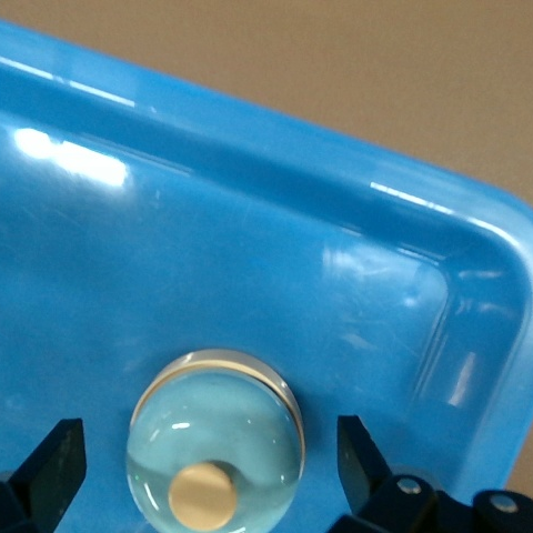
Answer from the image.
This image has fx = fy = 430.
Seen from the wrist camera, the blue bell located at (x=215, y=439) is offset from the fingertips by 0.4 cm to the right.
The scene depth at the blue bell located at (x=215, y=439) is 12.7 cm.
